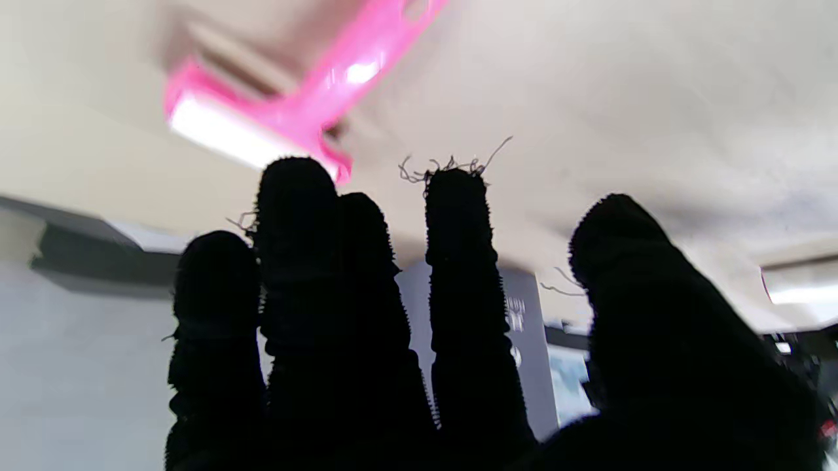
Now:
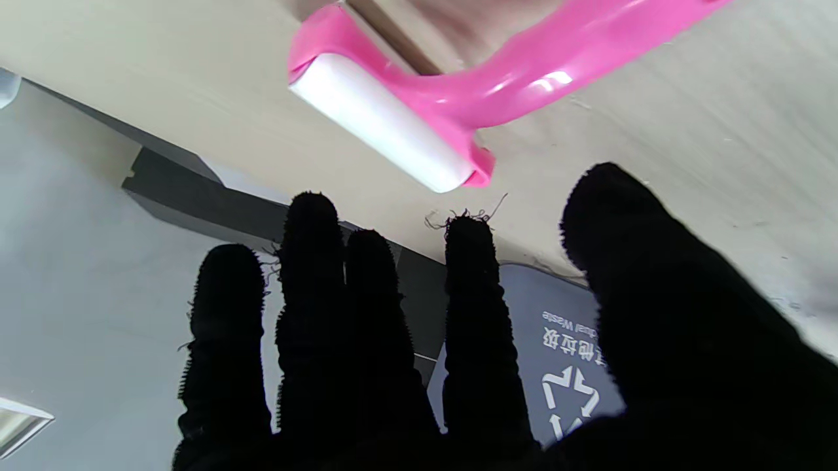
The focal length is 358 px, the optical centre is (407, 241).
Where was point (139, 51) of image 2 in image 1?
[28, 123]
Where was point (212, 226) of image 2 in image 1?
[135, 290]
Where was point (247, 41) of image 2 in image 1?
[126, 96]
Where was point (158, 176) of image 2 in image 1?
[68, 249]
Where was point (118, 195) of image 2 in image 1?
[27, 274]
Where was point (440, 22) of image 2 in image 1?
[273, 55]
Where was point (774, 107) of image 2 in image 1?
[515, 77]
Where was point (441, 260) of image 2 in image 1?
hidden
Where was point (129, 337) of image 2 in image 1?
[59, 418]
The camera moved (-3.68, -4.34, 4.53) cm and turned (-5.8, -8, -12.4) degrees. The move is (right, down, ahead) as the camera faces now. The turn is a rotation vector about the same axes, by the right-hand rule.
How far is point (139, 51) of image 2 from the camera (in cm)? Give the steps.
Match in image 1: (28, 123)
Lens distortion: too large to triangulate
Depth by eye ≈ 25.0 cm
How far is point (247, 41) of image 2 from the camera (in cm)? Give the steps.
Match in image 1: (126, 96)
Lens distortion: small
Corrected for the turn = (126, 96) rotated by (5.8, 8, 12.4) degrees = (225, 16)
Shift in y = 16 - 41 = -25 px
Pixels from centre = 16 - 241 = -225 px
Depth = (focal length × move down - pixels from centre × move ahead) / shift = (358 × (-4.34) - (-225) × 4.53) / (-25) = (-1553.72 - (-1019.25)) / (-25) = -534.47 / (-25) = 21.4 cm
